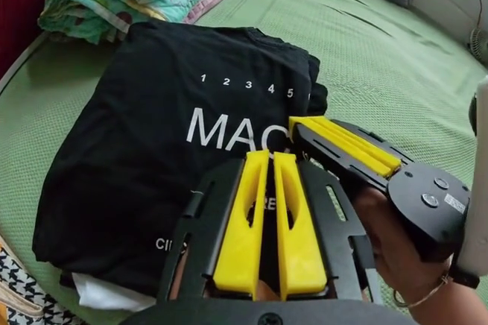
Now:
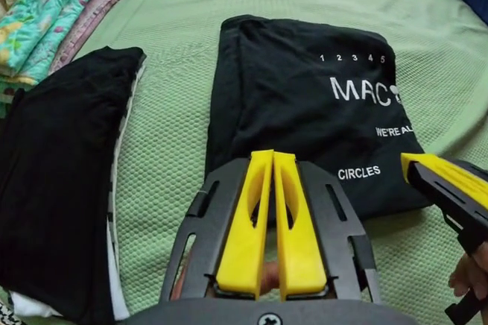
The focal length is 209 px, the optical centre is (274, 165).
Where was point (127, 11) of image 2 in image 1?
[256, 1]
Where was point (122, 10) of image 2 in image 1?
out of view
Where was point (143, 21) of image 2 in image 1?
[282, 22]
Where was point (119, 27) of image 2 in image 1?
[256, 14]
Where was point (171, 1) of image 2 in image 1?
[305, 15]
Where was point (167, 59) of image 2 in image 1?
[326, 78]
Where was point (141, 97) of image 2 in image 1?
hidden
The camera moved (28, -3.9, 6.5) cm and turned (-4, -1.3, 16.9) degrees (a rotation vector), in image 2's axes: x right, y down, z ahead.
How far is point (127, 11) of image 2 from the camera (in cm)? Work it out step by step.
Match in image 1: (256, 1)
Lens distortion: too large to triangulate
Depth ≈ 48.0 cm
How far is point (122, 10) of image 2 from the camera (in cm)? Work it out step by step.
Match in image 1: out of view, so can't triangulate
Depth ≈ 48.9 cm
